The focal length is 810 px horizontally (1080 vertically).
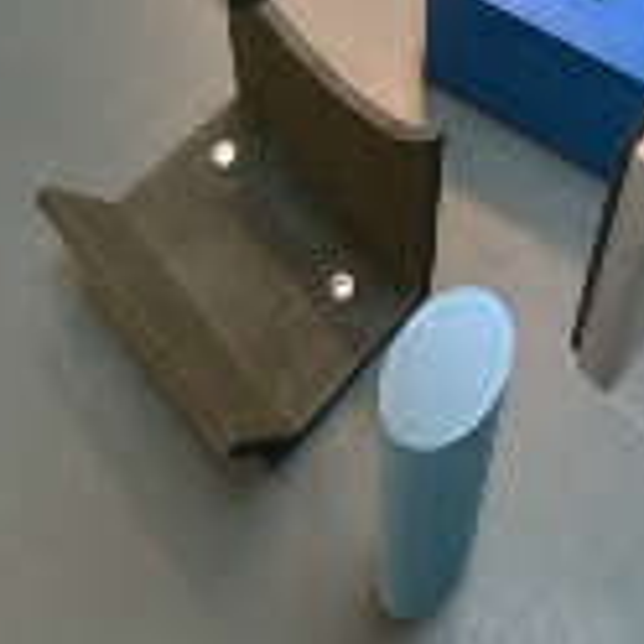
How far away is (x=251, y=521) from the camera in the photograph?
0.998 feet

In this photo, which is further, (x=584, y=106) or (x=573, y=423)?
(x=584, y=106)

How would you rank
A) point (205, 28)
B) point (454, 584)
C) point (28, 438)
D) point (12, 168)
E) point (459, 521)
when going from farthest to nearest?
point (205, 28)
point (12, 168)
point (28, 438)
point (454, 584)
point (459, 521)

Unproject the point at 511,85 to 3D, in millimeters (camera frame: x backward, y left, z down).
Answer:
(-361, -86, -81)

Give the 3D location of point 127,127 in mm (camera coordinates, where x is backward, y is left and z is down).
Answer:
(-387, 91, -69)

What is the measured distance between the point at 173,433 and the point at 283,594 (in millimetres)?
66

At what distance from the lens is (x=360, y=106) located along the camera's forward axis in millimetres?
306

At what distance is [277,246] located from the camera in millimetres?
346

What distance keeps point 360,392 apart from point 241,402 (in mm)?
50

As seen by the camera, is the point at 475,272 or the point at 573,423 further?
the point at 475,272

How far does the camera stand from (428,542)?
0.24 meters

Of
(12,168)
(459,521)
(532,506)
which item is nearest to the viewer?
(459,521)

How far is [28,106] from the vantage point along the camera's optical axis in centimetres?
39.6

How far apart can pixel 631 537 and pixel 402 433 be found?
134 mm

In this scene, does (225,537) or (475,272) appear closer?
(225,537)

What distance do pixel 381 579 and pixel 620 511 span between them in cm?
9.4

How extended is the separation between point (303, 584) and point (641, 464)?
0.13 meters

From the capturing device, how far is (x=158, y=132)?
0.39 meters

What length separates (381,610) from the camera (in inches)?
11.34

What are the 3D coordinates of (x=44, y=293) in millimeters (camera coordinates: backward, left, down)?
(-350, 117, -9)

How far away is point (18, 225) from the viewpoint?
1.201ft

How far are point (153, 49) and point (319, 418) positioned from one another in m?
0.18

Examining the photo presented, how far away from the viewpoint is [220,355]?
1.047 ft
